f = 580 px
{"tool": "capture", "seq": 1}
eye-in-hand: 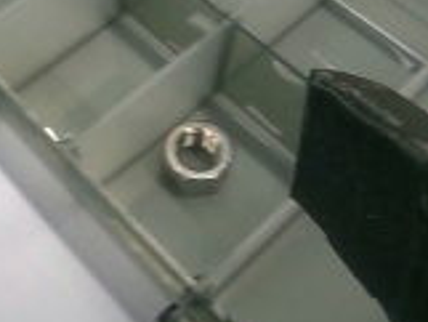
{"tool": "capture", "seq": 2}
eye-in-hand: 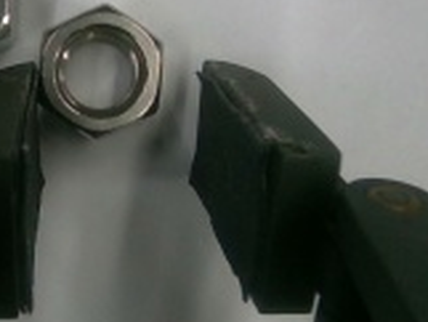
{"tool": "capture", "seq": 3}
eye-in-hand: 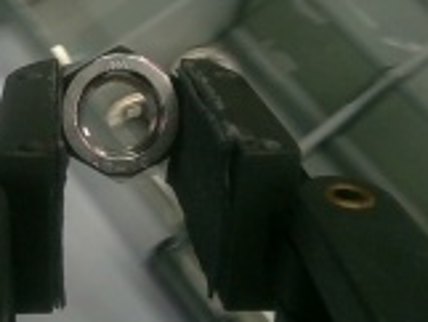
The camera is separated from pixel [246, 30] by 20 cm.
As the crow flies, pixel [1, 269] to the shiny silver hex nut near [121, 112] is 4 cm.
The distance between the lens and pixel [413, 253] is 7 cm.
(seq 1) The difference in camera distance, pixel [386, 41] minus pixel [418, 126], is 13 cm.
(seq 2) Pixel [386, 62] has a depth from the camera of 12 cm.
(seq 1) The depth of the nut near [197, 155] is 19 cm.
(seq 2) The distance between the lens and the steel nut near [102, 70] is 10 cm.
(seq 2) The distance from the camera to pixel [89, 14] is 9 cm.
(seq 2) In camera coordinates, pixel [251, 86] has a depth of 9 cm.
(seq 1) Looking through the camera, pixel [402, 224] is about 9 cm away.
